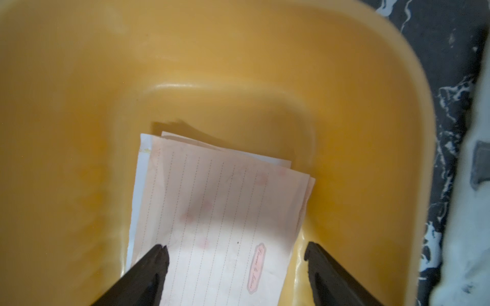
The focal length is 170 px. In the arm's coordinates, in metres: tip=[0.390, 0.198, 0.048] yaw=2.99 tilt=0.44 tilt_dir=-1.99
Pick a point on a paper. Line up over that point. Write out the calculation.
Paper: at (223, 203)
Going straight down, the gripper lands at: (235, 234)
Error right in the image ≈ -0.008 m
Error up in the image ≈ 0.020 m
Image right, in the arm's axes = (cos(yaw), sin(yaw)) = (cos(2.99), sin(2.99)) = (-0.989, 0.151)
Image up, in the arm's axes = (-sin(yaw), cos(yaw)) = (-0.151, -0.989)
Move = error right * image right + error up * image up = -0.008 * (-0.989, 0.151) + 0.020 * (-0.151, -0.989) = (0.005, -0.021) m
New position = tip + move = (0.390, 0.198) + (0.005, -0.021) = (0.395, 0.177) m
Distance to move = sqrt(0.005^2 + (-0.021)^2) = 0.022 m
Lined up already (within 0.02 m)? 0.022 >= 0.02, so no
